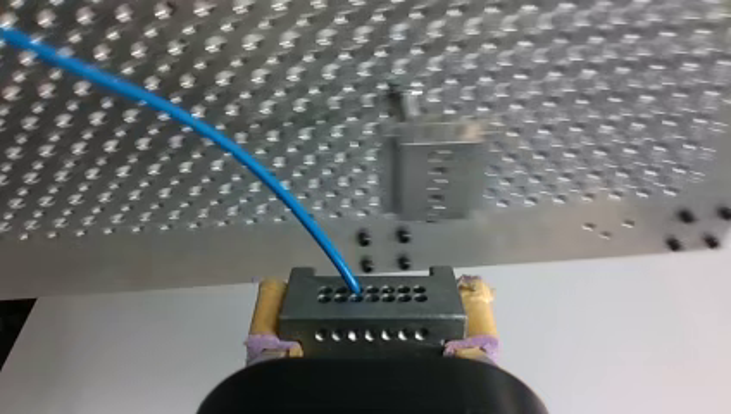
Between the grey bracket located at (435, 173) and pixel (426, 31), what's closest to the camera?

The grey bracket located at (435, 173)

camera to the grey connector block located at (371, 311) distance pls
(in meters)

0.110 m

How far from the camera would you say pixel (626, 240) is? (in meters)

0.397 m

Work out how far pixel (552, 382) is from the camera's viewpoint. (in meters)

0.665 m

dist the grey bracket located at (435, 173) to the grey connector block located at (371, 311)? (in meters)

0.099 m

